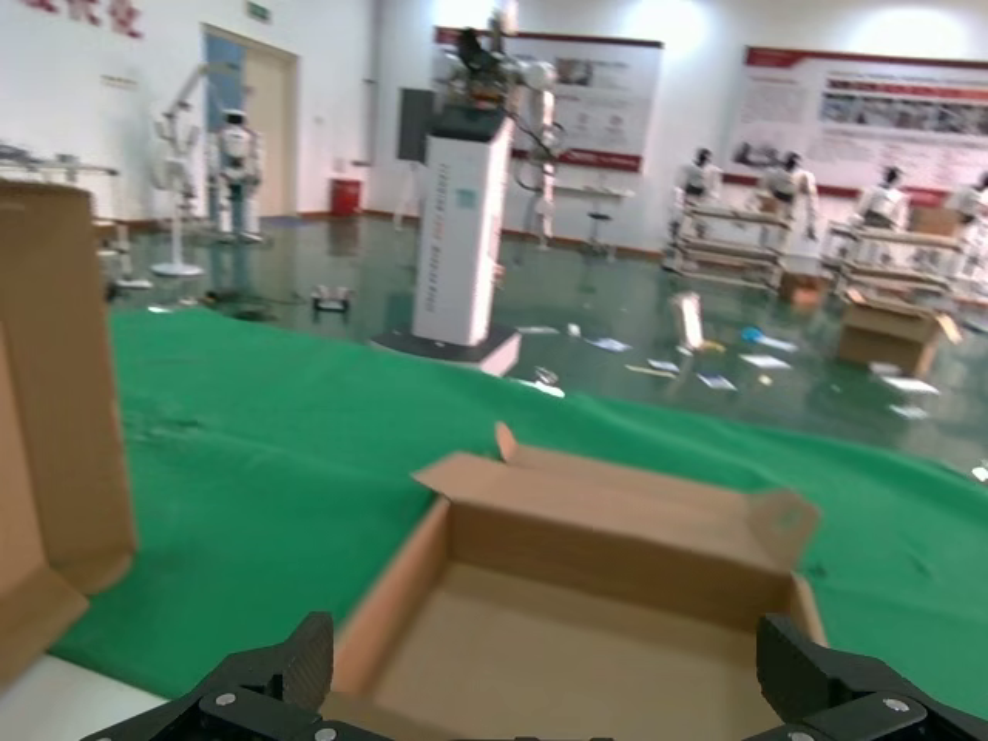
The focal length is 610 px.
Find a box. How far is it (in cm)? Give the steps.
Location: (602, 619)
Edges: (377, 582), (805, 582)
Apparent span = 805 - 377 = 428 px
Physical span ≈ 26.5 cm
Distance = focal length × physical span / apparent span = 610 × 26.5 / 428 = 37.8 cm
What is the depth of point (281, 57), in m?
5.924
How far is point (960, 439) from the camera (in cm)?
302.2
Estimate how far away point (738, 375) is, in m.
3.550
